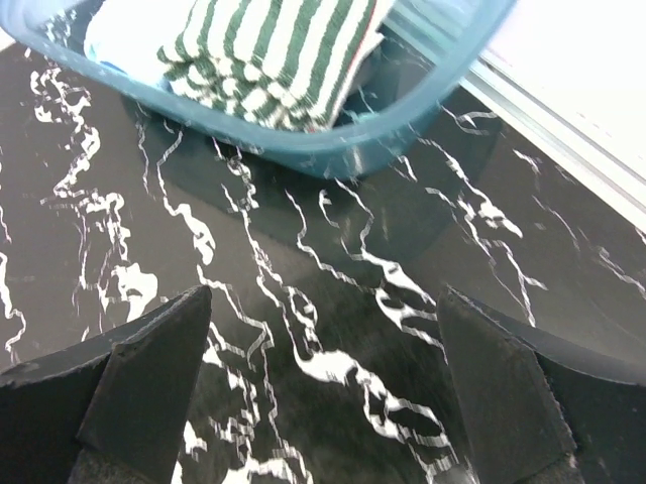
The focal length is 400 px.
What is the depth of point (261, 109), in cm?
22.3
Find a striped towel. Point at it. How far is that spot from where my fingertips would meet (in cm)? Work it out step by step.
Where the fingertips would meet: at (322, 297), depth ~ 14.9 cm
Striped towel: at (273, 63), depth ~ 19.9 cm
Ahead = object depth - fingertip depth = 19.9 - 14.9 = 5.0 cm
Right of the fingertips ~ -2.6 cm
Down from the fingertips ~ -11.2 cm
Straight-line distance = sqrt(ahead**2 + right**2 + down**2) = sqrt(5.0**2 + (-2.6)**2 + (-11.2)**2) = 12.5 cm
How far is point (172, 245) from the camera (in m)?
0.266
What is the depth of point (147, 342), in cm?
9.8
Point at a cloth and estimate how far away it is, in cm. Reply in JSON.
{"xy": [124, 37], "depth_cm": 26.9}
